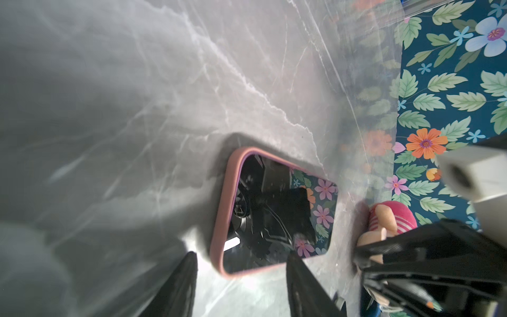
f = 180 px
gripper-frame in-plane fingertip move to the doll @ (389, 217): Right: 26 centimeters, then down: 14 centimeters
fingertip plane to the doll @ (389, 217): 17 centimeters
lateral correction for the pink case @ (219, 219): Left
